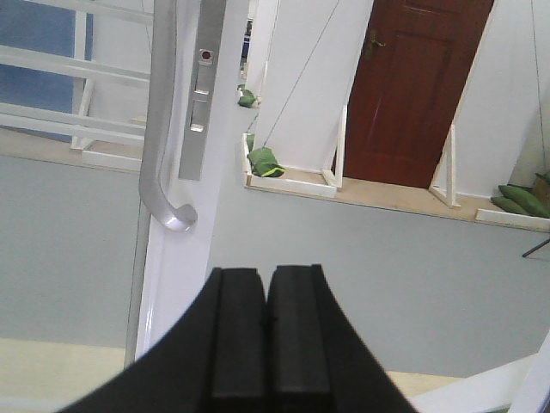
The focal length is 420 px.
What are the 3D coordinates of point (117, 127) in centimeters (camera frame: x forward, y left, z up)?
(52.7, 18.1, 7.2)

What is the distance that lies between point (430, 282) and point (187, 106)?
1.91m

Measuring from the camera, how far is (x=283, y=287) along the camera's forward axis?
9.9cm

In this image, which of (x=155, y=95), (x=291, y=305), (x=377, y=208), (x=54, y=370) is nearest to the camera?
(x=291, y=305)

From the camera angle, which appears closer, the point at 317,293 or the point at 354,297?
the point at 317,293

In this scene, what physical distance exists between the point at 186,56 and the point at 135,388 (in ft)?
1.38

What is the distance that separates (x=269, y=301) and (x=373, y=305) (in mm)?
1829

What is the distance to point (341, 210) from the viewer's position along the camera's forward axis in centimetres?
274.5

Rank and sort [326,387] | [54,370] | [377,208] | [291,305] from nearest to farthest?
[326,387]
[291,305]
[54,370]
[377,208]

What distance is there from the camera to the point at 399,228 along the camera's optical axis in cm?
262.1

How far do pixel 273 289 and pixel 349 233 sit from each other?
2.39 meters

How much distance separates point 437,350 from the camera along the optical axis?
160.2cm

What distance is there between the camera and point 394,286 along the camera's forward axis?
1.98m

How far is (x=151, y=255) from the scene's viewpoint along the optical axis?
1.777 feet

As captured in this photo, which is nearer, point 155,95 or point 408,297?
point 155,95

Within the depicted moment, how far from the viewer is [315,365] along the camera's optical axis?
79 mm

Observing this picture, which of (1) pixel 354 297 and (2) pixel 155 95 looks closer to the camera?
(2) pixel 155 95

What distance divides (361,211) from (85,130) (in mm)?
2430

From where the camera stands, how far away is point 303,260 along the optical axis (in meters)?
2.07

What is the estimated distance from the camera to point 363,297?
1851mm

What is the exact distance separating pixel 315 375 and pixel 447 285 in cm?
221.7

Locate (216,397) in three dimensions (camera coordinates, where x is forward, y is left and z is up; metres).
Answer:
(0.073, 0.008, -0.036)

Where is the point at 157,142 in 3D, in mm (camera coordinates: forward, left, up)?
(434, 109, 44)
